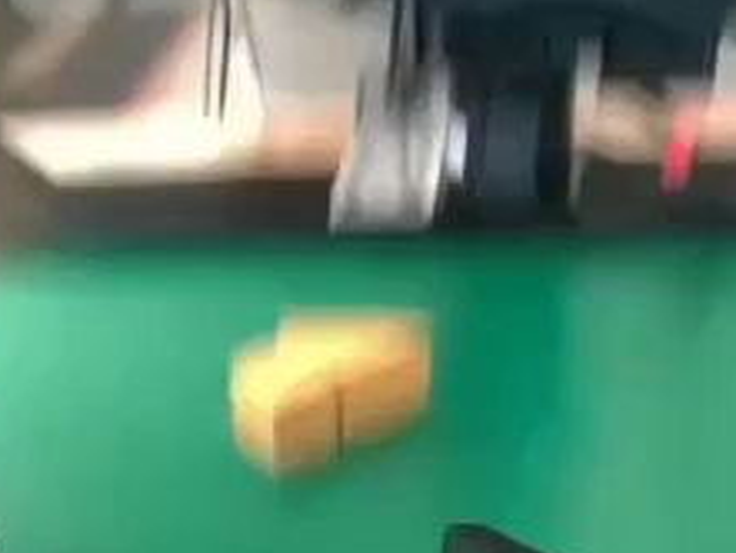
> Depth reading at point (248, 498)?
The photo places point (248, 498) at a depth of 38.6 cm.
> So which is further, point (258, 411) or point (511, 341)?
Of point (258, 411) and point (511, 341), the more distant from the viewpoint is point (511, 341).
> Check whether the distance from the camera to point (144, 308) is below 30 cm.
No
